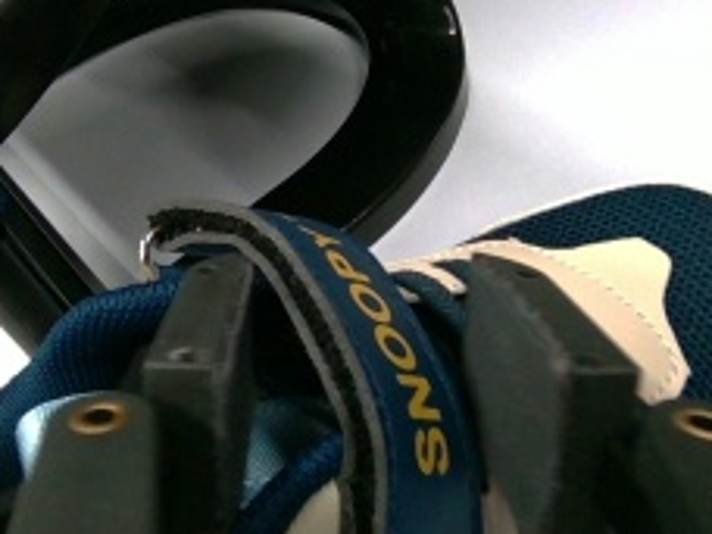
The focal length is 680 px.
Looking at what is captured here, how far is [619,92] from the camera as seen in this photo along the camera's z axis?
10.01 inches

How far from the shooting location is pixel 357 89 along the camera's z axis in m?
0.284

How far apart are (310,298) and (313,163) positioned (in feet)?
0.524

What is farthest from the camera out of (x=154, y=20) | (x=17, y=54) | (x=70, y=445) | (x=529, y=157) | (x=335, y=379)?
(x=154, y=20)

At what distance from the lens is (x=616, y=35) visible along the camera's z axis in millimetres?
276

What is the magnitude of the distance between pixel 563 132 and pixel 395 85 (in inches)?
2.54

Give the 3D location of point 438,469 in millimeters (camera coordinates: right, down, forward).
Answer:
(10, 25, 84)

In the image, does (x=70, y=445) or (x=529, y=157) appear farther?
(x=529, y=157)

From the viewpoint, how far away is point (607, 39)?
27.6cm

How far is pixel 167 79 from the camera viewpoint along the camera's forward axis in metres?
0.323

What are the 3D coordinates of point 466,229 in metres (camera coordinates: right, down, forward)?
(0.035, -0.012, 0.224)

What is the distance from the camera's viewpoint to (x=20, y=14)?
11.9cm

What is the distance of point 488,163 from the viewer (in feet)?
0.795

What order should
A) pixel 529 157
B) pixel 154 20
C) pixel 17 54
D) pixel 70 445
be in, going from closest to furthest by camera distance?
pixel 70 445, pixel 17 54, pixel 529 157, pixel 154 20

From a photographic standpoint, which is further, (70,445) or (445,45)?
(445,45)

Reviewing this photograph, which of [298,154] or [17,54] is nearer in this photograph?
[17,54]

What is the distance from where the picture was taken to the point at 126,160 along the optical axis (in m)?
0.285

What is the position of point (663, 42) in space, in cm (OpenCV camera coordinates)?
(11.6, -8.6, 26.8)

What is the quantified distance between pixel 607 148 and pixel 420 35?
0.091 meters

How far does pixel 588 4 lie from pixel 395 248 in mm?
152

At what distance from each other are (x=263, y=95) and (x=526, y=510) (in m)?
0.247

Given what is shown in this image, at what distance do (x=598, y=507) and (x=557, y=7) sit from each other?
0.876 ft

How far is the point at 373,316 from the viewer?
91mm
